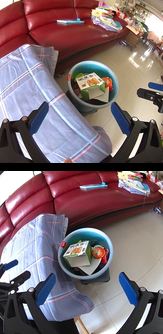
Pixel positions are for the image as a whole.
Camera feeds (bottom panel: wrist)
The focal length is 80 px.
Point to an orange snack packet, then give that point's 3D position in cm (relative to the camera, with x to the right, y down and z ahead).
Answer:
(98, 252), at (6.7, 0.1, 29.8)

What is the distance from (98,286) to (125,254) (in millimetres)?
402

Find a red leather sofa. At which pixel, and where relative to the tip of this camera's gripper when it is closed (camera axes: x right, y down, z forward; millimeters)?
[95, 199], offset (89, -458, 381)

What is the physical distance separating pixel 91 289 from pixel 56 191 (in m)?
1.15

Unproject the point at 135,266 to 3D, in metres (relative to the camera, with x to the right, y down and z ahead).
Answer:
(0.509, 0.137, 0.598)

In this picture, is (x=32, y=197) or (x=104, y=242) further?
(x=32, y=197)

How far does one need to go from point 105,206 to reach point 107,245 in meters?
0.39

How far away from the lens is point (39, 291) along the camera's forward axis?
0.07 meters

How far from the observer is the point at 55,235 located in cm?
49.0

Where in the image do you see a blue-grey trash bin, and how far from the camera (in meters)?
(108, 243), 0.301 meters

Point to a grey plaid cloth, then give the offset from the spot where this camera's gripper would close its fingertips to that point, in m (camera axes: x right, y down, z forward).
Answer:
(38,252), offset (-0.197, -0.035, 0.167)

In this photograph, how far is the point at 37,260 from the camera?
280 millimetres

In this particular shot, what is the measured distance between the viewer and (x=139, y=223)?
0.78 metres

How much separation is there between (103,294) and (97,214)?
0.67m

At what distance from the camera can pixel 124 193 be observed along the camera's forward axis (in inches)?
19.86

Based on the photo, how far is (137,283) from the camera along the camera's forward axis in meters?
0.53

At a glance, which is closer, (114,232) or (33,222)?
(33,222)

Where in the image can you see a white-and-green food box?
(79, 252)

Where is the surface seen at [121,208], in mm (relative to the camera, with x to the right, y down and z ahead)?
(364, -404, 555)

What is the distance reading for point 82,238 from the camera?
1.291 ft

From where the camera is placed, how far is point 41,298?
65 mm

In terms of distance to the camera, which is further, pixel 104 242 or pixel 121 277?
pixel 104 242
